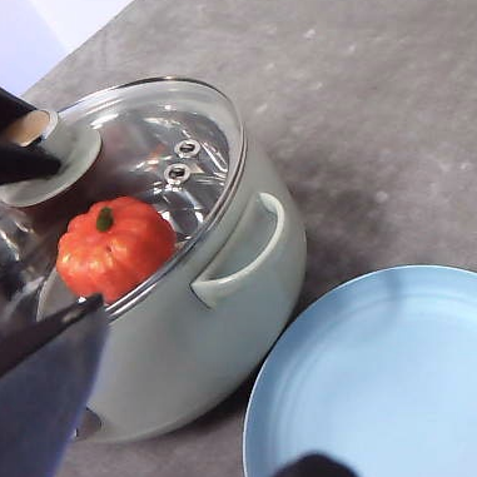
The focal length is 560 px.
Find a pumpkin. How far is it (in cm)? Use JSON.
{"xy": [115, 248], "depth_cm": 38.7}
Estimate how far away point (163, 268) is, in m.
0.301
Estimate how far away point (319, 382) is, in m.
0.375
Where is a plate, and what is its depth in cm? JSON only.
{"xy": [397, 377], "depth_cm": 36.1}
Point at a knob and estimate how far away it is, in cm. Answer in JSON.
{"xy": [79, 155], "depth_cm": 36.2}
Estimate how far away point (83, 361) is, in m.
0.113
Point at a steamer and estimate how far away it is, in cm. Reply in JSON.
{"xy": [210, 328], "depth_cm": 33.1}
